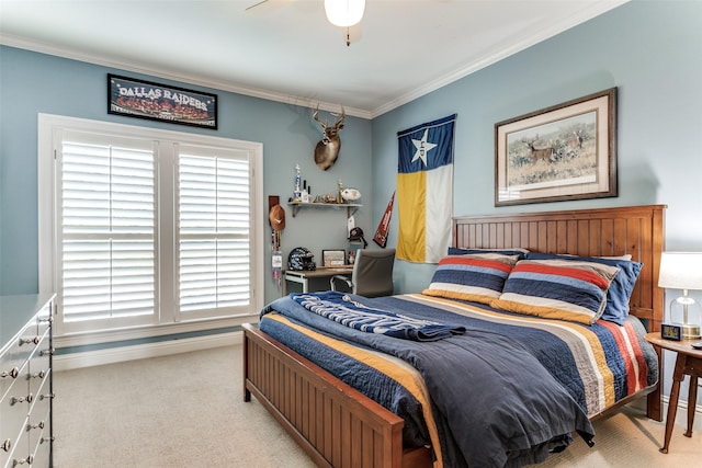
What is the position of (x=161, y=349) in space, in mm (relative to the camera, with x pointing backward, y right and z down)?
(-3797, -1899, 1156)

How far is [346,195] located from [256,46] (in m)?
2.03

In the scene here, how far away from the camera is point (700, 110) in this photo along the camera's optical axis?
2268 millimetres

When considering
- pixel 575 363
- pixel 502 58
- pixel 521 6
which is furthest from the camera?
pixel 502 58

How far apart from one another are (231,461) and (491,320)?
1657 millimetres

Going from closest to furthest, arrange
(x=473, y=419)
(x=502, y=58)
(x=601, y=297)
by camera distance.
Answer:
(x=473, y=419), (x=601, y=297), (x=502, y=58)

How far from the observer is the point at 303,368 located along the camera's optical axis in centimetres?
189

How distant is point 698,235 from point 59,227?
475 cm

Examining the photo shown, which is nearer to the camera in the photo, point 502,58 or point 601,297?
point 601,297

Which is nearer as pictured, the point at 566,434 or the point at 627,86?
the point at 566,434

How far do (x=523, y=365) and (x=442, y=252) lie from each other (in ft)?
8.37

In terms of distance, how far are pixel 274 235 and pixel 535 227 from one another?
2.73 metres

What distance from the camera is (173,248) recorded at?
382 cm

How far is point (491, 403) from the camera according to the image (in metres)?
1.34

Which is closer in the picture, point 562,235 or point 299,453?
point 299,453

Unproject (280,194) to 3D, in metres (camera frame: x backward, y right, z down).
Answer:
(-4.49, -0.84, -0.47)

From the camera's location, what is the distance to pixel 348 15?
201cm

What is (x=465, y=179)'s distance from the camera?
150 inches

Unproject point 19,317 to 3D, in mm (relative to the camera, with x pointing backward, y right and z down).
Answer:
(-1442, -1265, 318)

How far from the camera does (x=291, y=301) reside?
263 cm

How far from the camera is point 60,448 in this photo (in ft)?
7.00

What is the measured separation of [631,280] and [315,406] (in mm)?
2086

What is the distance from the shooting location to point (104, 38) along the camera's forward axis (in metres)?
3.18
